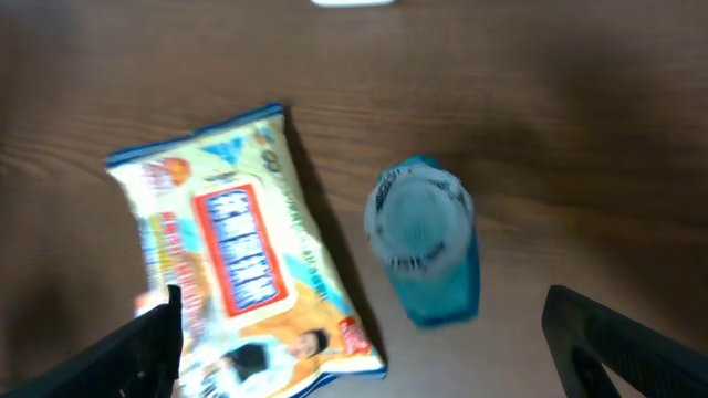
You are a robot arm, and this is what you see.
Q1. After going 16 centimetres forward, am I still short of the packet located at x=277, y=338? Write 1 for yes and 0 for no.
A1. 0

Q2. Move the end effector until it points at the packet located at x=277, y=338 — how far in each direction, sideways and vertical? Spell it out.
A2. left: five centimetres, then down: eleven centimetres

